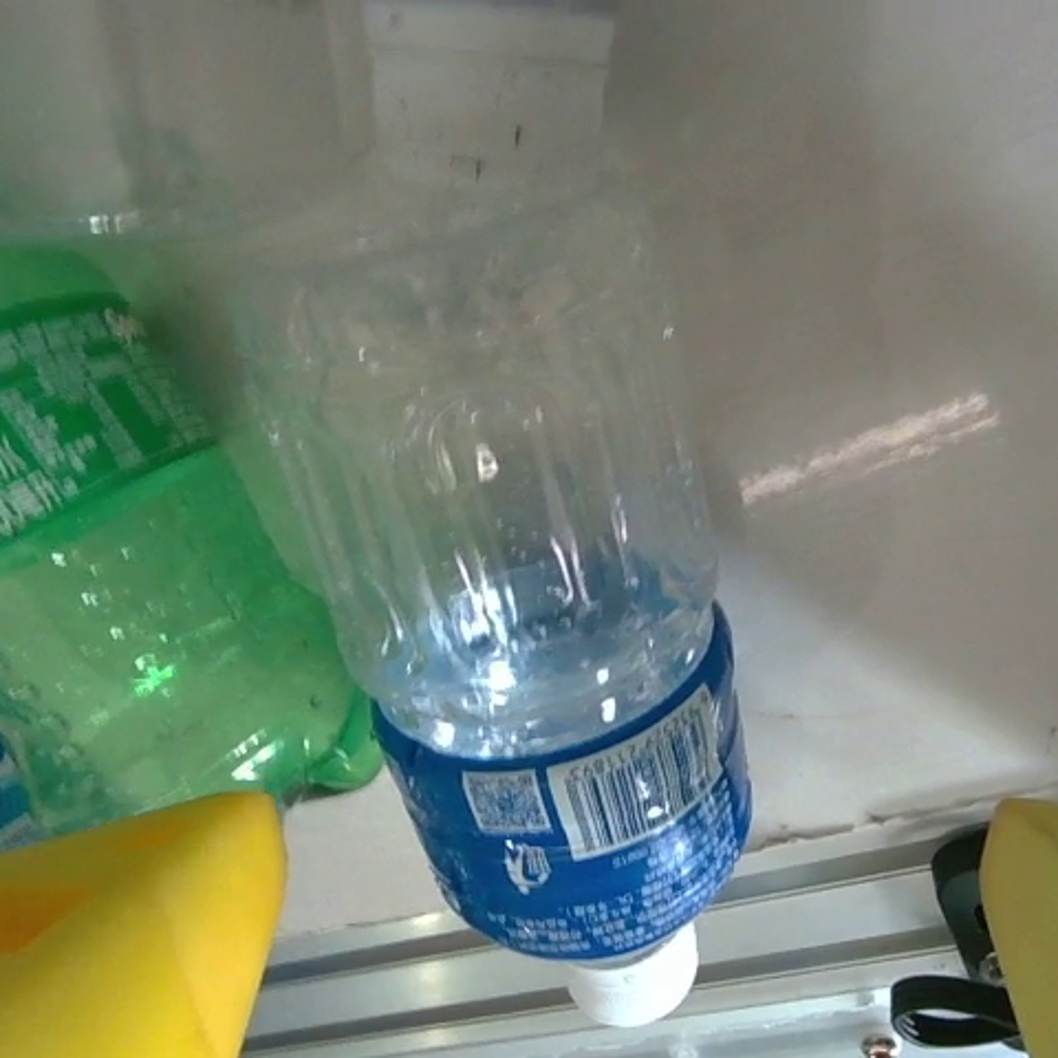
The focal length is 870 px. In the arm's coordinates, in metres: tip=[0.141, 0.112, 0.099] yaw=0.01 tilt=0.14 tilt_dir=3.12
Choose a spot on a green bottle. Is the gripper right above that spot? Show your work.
Green bottle: pixel (100, 574)
Going straight down, the gripper lands at: (675, 629)
Gap right in the image ~ -0.090 m
Gap up in the image ~ 0.006 m
Image right, in the arm's axes = (cos(yaw), sin(yaw)) = (cos(0.01), sin(0.01)) = (1.000, 0.010)
Image up, in the arm's axes = (-sin(yaw), cos(yaw)) = (-0.010, 1.000)
Move = gap right * image right + gap up * image up = -0.090 * (1.000, 0.010) + 0.006 * (-0.010, 1.000) = (-0.090, 0.005) m
Target = tip + move = (0.141, 0.112) + (-0.090, 0.005) = (0.051, 0.117) m
Distance to move = sqrt((-0.090)**2 + 0.005**2) = 0.090 m
Lined up (within 0.02 m)? 0.090 >= 0.02, so no
